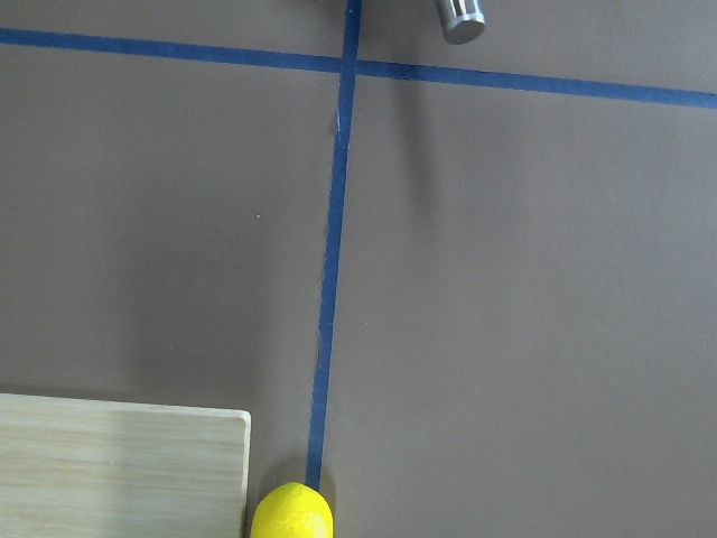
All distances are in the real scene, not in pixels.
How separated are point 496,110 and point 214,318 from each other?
23.8 cm

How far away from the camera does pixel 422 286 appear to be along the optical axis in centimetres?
35.4

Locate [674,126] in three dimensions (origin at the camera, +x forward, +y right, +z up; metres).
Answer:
(0.356, 0.217, 0.097)

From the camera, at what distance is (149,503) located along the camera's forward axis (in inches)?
13.36

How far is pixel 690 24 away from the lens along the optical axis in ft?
1.166

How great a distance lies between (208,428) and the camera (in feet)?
1.118

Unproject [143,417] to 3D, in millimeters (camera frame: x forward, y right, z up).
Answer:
(339, -141, -98)

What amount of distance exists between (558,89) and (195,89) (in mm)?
246

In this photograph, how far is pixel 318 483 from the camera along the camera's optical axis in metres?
0.354

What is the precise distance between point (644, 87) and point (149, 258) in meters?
0.357

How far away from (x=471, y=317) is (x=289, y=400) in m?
0.136

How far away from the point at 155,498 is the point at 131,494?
1.5 centimetres

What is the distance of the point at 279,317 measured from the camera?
1.156 ft

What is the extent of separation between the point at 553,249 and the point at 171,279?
0.857 feet

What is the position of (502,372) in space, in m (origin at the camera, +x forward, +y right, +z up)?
(0.356, 0.098, -0.072)

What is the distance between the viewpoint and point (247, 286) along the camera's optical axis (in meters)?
0.351

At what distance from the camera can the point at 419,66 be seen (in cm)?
35.0

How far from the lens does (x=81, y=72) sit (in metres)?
0.346
